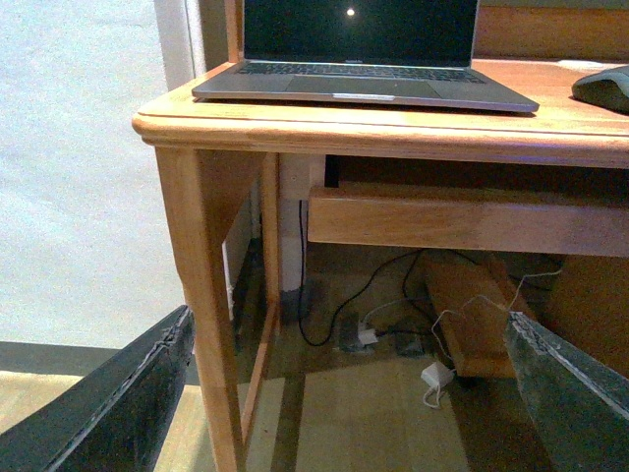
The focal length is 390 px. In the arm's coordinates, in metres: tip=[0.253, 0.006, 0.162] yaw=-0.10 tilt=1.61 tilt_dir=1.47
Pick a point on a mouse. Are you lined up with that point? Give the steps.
Mouse: at (603, 88)
Where the gripper would land, going straight down: (345, 356)
Offset right in the image ≈ 0.272 m
Offset up in the image ≈ 0.318 m
Image right, in the arm's axes = (cos(yaw), sin(yaw)) = (cos(-0.10), sin(-0.10)) = (0.995, -0.100)
Image up, in the arm's axes = (-sin(yaw), cos(yaw)) = (0.100, 0.995)
Move = offset right · image right + offset up · image up = 0.272 · (0.995, -0.100) + 0.318 · (0.100, 0.995) = (0.302, 0.289) m
New position = tip + move = (0.253, 0.006) + (0.302, 0.289) = (0.555, 0.295) m
Length of the move = √(0.302² + 0.289²) = 0.418 m
Lined up (within 0.02 m)? 0.418 ≥ 0.02, so no
